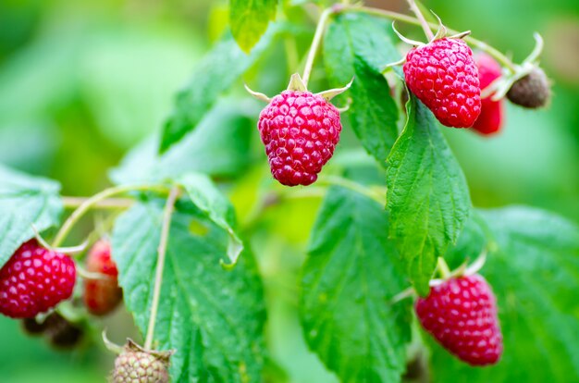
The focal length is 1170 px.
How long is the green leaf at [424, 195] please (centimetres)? 4.7
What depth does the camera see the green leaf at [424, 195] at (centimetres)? 27.8
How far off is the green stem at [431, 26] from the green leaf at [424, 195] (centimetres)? 4.4
